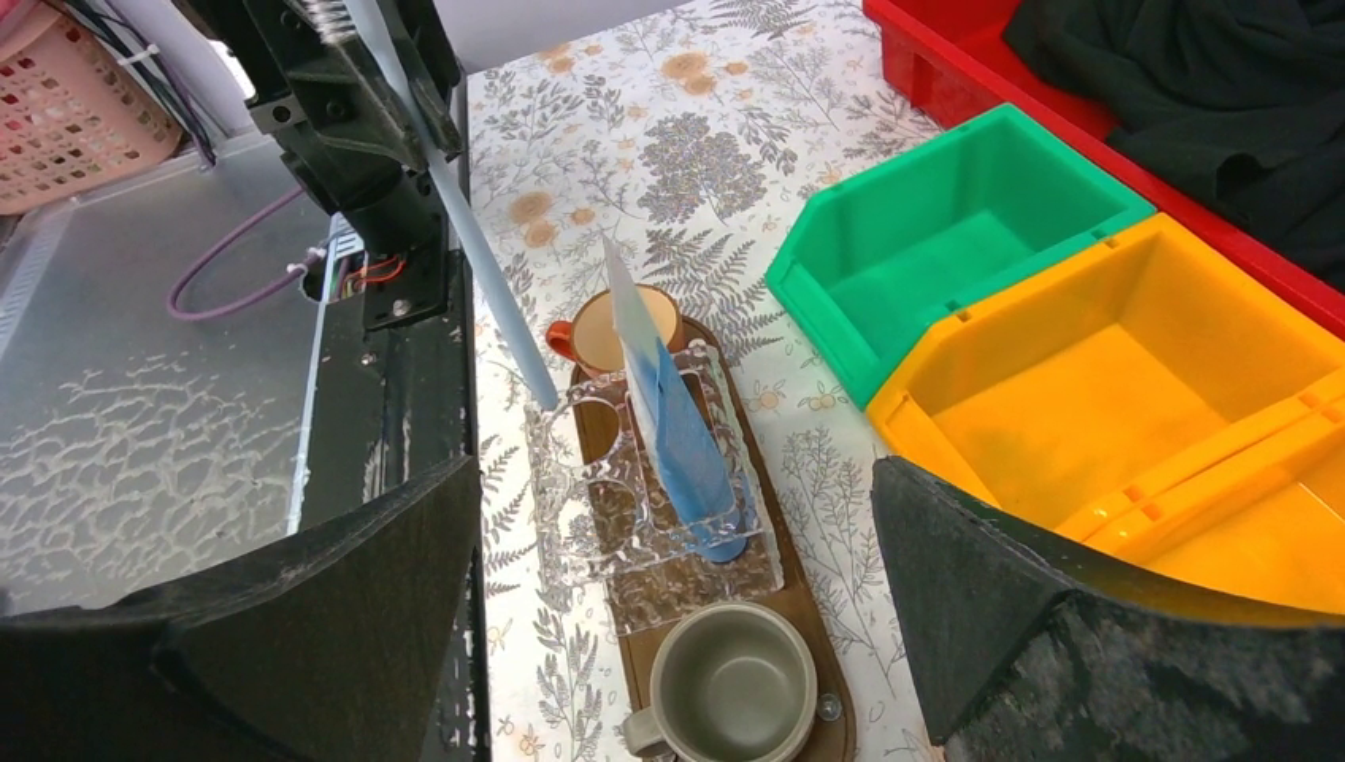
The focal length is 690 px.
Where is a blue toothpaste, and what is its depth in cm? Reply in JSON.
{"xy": [685, 451], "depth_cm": 24.7}
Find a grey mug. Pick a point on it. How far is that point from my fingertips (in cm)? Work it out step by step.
Where the fingertips would meet: pixel (675, 473), depth ≈ 14.9 cm
Grey mug: pixel (731, 681), depth ≈ 31.3 cm
Forward = object depth - fingertip depth = 31.3 - 14.9 = 16.4 cm
Right of the fingertips ≈ 2.5 cm
Down from the fingertips ≈ 11.6 cm
Total distance = √(forward² + right² + down²) = √(16.4² + 2.5² + 11.6²) = 20.2 cm
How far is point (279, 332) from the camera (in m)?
0.573
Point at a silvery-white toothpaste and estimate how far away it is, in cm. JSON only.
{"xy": [628, 319], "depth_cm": 24.9}
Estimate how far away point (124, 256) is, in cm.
69.6
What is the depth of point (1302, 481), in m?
0.338
